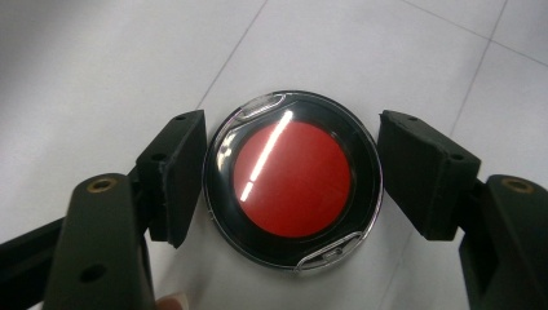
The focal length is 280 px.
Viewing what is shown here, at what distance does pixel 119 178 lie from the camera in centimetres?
7.3

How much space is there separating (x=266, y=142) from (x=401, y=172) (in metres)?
0.044

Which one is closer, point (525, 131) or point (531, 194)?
point (531, 194)

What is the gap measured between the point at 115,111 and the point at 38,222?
0.048m

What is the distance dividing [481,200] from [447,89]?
64mm

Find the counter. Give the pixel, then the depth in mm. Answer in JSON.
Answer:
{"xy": [97, 58], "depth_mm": 115}

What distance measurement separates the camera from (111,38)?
117mm

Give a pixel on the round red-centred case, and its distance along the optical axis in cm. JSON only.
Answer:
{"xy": [292, 178], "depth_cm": 8.8}

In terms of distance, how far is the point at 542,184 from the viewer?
0.107 metres

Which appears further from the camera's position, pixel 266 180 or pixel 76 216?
pixel 266 180

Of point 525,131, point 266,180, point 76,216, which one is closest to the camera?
point 76,216

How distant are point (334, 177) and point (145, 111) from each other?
7.7cm

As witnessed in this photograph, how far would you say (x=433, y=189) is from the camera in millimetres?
75

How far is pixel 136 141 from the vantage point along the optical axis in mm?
107

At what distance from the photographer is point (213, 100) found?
11.2 centimetres

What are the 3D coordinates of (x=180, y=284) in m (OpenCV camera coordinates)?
(-0.032, 0.045, 0.097)

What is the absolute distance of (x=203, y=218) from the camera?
0.329 ft

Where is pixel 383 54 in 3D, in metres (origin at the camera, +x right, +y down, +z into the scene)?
(0.046, -0.043, 0.118)

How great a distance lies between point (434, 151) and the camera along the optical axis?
0.076 m
